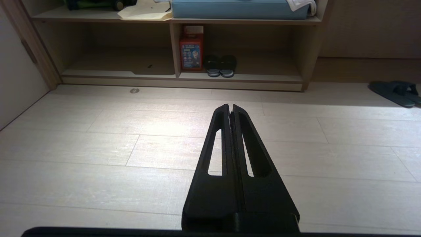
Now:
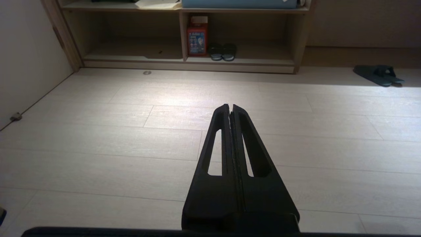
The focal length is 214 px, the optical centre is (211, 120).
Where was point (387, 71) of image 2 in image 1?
[408, 88]
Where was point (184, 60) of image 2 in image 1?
[176, 76]
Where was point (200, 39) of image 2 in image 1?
[194, 52]
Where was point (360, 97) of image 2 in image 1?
[380, 121]
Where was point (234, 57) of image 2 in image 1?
[234, 72]
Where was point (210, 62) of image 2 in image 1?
[207, 79]
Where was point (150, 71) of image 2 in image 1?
[137, 89]
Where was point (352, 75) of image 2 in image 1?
[368, 93]
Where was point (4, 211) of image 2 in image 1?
out of view
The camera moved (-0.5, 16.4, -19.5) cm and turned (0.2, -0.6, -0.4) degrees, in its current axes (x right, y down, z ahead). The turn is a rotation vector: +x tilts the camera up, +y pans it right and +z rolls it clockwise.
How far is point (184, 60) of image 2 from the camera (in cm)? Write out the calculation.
In image 1: (176, 76)
Lens distortion: small
Corrected for the turn = (176, 76) rotated by (-0.2, 0.6, 0.4) degrees = (179, 77)
Disparity in y = 77 − 60 = 17 px
Pixels from centre = 77 − 120 = -43 px
Depth = (focal length × move down − pixels from centre × move ahead) ÷ disparity = (214 × 16.4 − (-43) × (-19.5)) ÷ 17 = (3509.6 − 838.5) ÷ 17 = 2671.1 ÷ 17 = 157.1 cm
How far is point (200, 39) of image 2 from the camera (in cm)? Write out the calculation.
In image 1: (194, 52)
Lens distortion: small
Corrected for the turn = (194, 52) rotated by (-0.2, 0.6, 0.4) degrees = (197, 53)
Disparity in y = 53 − 39 = 14 px
Pixels from centre = 53 − 120 = -67 px
Depth = (focal length × move down − pixels from centre × move ahead) ÷ disparity = (214 × 16.4 − (-67) × (-19.5)) ÷ 14 = (3509.6 − 1306.5) ÷ 14 = 2203.1 ÷ 14 = 157.4 cm
